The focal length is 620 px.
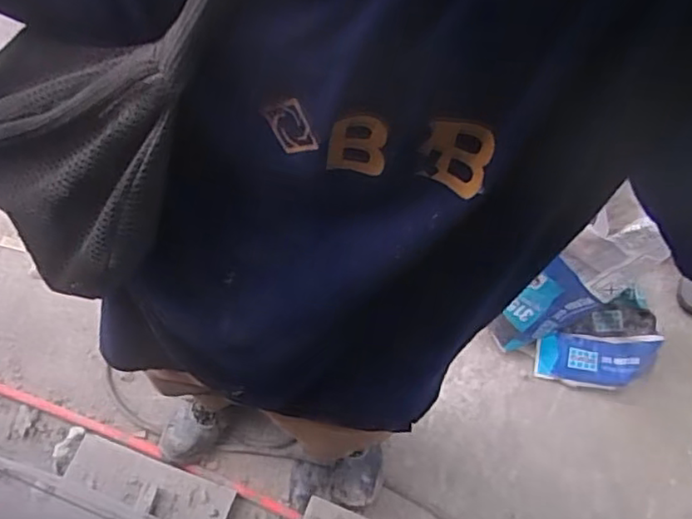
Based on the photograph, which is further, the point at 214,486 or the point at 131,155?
the point at 214,486

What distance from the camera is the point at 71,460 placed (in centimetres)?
123.7

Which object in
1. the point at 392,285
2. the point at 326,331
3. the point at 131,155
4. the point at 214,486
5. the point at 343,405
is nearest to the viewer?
the point at 131,155

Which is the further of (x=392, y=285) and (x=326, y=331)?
(x=326, y=331)

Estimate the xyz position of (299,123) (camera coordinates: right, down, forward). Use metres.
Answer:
(-0.018, -0.052, 0.238)

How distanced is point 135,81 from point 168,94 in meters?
0.014

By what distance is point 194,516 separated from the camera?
3.960ft

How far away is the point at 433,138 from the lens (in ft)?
0.768

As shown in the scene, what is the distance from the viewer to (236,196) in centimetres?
31.2

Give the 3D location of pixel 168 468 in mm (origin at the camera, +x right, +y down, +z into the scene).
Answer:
(-353, 416, 1230)

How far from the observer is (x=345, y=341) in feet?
1.282

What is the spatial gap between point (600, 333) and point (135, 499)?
3.454 feet

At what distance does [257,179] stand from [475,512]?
46.18 inches

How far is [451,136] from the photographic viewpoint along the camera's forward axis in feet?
0.760

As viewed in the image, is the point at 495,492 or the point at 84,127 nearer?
the point at 84,127

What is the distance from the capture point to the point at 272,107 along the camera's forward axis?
0.241m

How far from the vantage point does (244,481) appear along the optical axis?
1275mm

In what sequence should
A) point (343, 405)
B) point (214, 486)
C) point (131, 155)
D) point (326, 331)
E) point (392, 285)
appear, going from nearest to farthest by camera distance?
point (131, 155) < point (392, 285) < point (326, 331) < point (343, 405) < point (214, 486)

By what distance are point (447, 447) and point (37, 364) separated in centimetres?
91.0

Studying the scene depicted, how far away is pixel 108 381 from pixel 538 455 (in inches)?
37.39

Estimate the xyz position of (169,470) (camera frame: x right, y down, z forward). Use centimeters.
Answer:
(-35.2, 41.9, 123.0)

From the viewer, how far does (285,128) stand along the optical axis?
0.805 feet

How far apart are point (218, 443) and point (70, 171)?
3.675 ft
